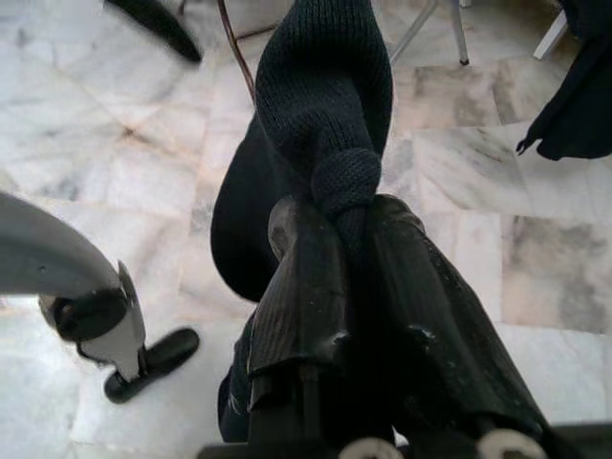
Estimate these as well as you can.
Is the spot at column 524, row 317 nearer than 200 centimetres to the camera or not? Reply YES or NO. YES
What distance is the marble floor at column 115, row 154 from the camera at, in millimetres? Somewhere near 1038 millimetres.
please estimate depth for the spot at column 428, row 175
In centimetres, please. Close to 104.7 centimetres.
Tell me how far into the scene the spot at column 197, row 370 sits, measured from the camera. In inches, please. The spot at column 197, row 370 sits about 29.5 inches away.
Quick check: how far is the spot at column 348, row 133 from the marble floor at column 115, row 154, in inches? That's roughly 43.6 inches.
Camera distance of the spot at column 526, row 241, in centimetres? It's roughly 95.8 centimetres from the lens.
